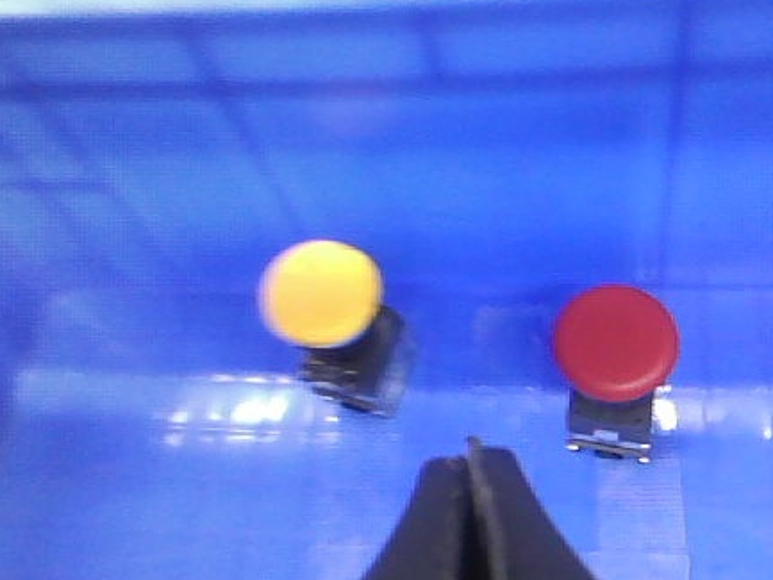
> If the robot picked up the red button seen at [615, 336], which horizontal direction would it need to carry it to reach the yellow button seen at [322, 288]?
left
> Is the 3.5 inches finger gap too small to fit the yellow button seen at [322, 288]? Answer yes or no.
no
> Is the red button seen at [615, 336] thinner than 0.9 inches in width? Answer yes or no.
no
